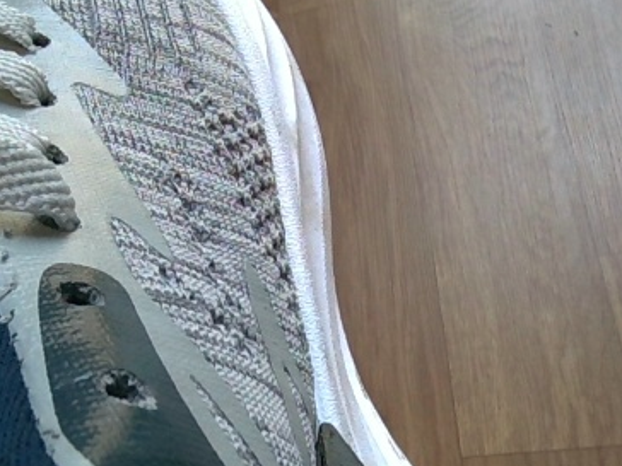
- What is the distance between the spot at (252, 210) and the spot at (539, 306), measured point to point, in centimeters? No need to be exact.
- About 41 centimeters
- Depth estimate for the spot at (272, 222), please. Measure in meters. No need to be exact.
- About 0.11 meters
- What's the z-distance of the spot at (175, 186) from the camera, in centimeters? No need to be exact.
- About 9 centimeters
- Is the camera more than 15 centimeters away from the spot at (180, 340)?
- No
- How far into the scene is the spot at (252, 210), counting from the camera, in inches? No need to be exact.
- About 4 inches
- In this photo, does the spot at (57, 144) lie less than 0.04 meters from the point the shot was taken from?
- No
